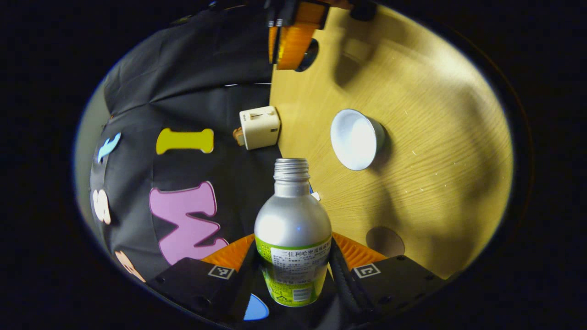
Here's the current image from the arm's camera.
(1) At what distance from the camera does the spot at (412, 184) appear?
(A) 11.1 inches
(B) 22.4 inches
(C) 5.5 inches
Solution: (C)
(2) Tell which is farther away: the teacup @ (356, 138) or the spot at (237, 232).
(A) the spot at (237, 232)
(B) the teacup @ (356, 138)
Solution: (A)
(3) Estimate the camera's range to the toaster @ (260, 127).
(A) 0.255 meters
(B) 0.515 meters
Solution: (B)
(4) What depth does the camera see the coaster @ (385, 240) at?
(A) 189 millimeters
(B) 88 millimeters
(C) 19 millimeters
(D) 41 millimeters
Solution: (A)
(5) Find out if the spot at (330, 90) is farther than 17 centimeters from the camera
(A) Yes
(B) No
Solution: (A)
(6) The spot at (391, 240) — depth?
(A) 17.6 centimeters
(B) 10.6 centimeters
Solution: (A)
